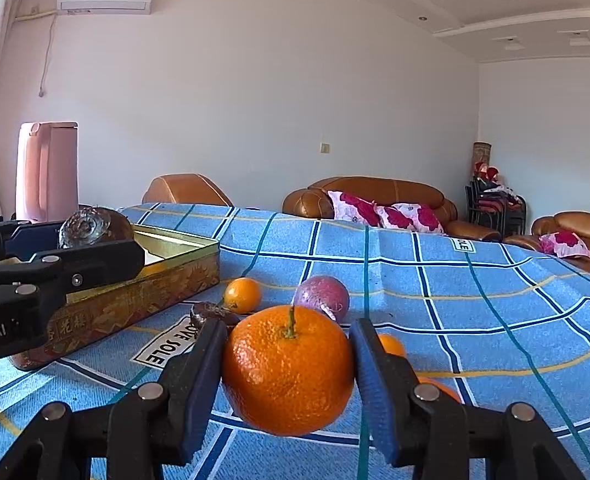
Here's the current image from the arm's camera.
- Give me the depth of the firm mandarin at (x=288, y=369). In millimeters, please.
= 93
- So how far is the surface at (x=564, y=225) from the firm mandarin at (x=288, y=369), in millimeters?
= 3855
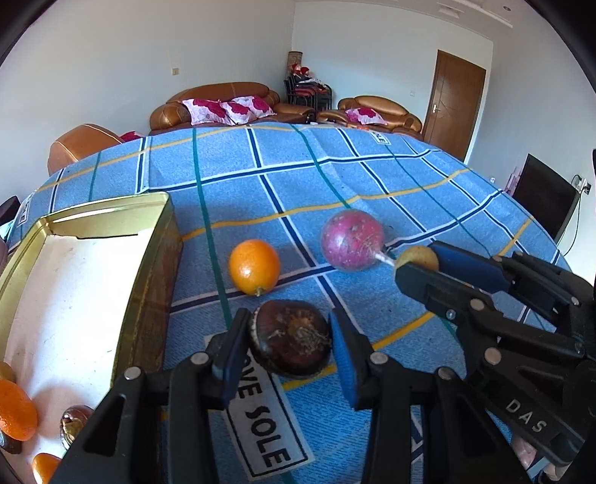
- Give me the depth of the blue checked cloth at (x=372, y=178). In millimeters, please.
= 305
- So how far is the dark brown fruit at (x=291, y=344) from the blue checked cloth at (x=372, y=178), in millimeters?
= 273
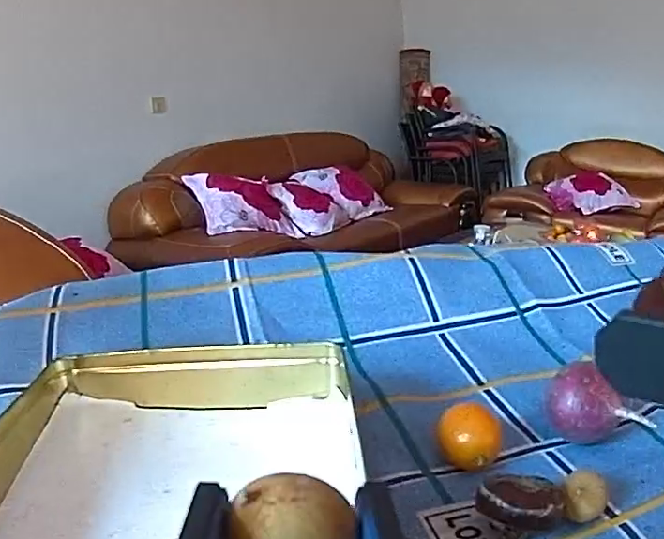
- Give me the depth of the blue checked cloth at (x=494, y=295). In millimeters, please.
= 480
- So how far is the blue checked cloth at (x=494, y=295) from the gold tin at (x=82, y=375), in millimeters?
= 335
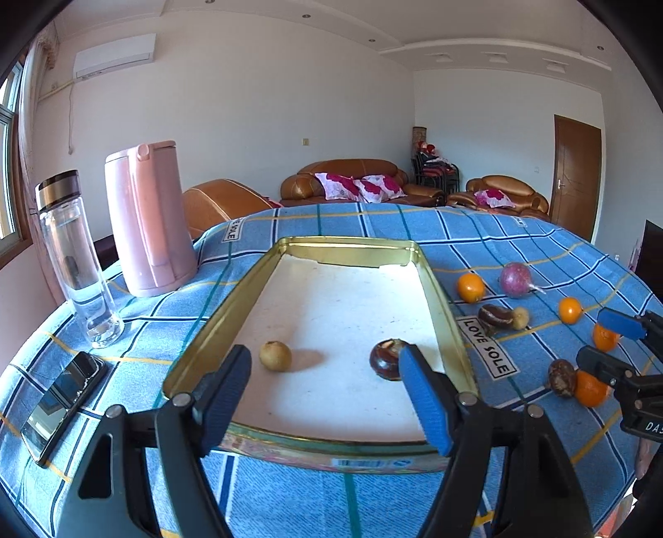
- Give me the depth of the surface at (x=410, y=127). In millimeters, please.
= 3685
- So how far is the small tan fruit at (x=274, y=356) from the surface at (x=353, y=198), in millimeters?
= 2383
